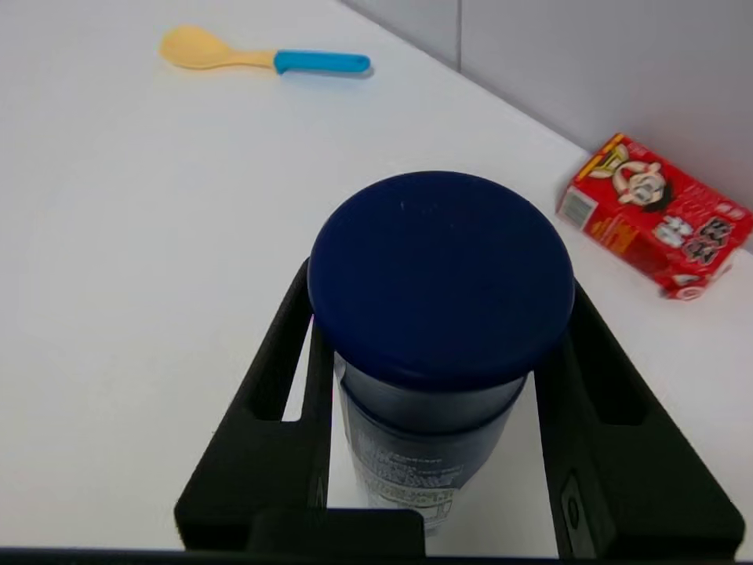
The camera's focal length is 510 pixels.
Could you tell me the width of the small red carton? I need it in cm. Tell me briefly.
About 6.0 cm.
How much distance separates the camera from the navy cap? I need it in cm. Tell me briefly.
Somewhere near 10.8 cm.
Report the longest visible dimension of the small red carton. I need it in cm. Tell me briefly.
9.6 cm.
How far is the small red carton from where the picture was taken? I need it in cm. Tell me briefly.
Roughly 28.2 cm from the viewpoint.
